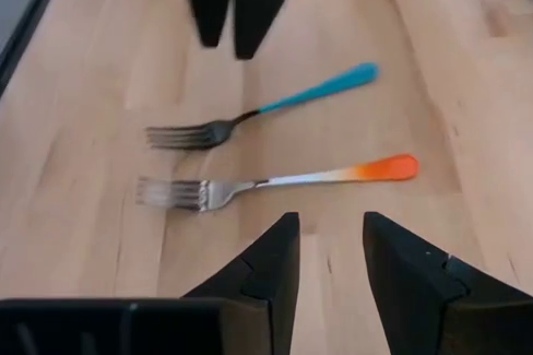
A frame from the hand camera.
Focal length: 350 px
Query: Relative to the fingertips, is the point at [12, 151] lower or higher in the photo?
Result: higher
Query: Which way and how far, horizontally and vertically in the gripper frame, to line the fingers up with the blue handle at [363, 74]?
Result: 3.5 cm right, 2.4 cm up
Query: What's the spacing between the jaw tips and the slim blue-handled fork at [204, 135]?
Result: approx 16.1 cm
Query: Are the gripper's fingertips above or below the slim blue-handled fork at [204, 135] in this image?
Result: below
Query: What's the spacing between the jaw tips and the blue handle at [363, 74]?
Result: approx 18.6 cm
